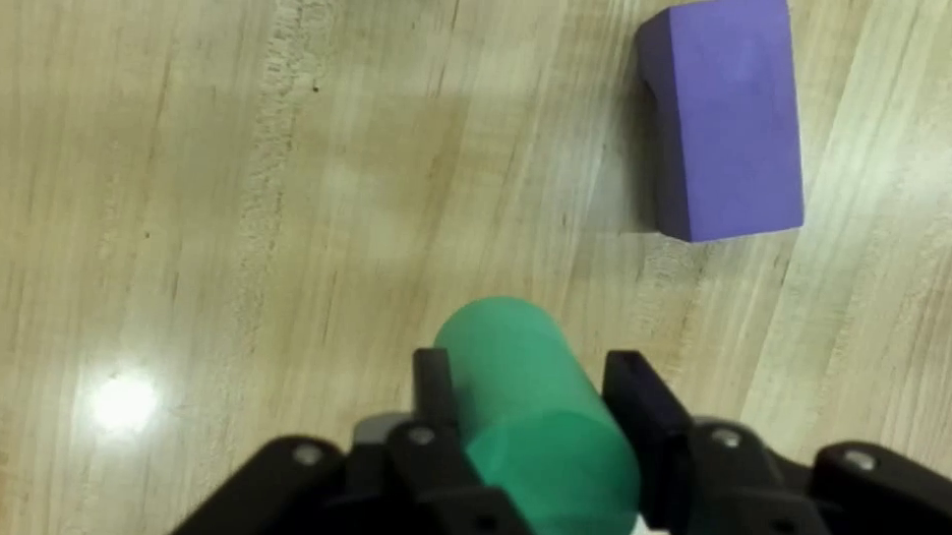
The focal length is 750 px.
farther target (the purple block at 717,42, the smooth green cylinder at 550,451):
The purple block.
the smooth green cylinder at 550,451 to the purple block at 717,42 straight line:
7 inches.
